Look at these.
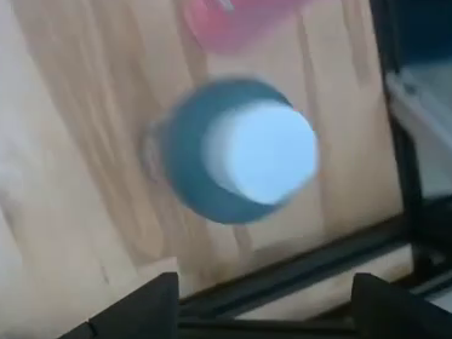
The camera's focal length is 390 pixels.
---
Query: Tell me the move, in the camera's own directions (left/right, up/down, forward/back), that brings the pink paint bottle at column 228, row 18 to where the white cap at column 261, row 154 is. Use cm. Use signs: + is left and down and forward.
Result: (-1.2, 11.0, -14.2)
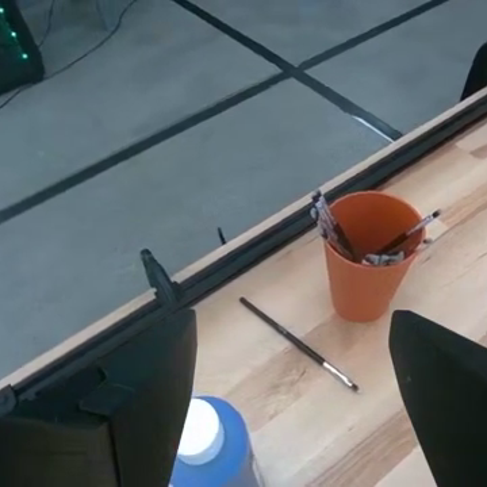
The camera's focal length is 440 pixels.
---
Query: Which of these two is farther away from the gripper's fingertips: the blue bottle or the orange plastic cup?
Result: orange plastic cup
